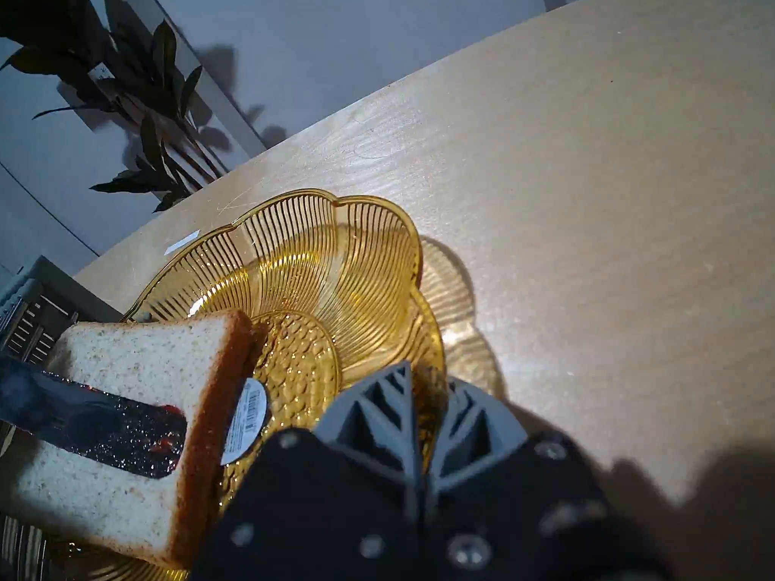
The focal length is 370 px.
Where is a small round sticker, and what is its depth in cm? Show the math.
Location: (251, 409)
Edges: (234, 460), (260, 382)
Size in pixels = sqrt((260 - 234)^2 + (460 - 382)^2) = 82 px
True size: about 3.2 cm
Depth = focal length * true size / size in pixels = 370 * 3.2 / 82 = 14.4 cm
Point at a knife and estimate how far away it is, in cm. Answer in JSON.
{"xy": [129, 435], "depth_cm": 12.5}
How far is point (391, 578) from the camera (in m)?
0.049
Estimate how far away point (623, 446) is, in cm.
9.5
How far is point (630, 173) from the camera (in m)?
0.153
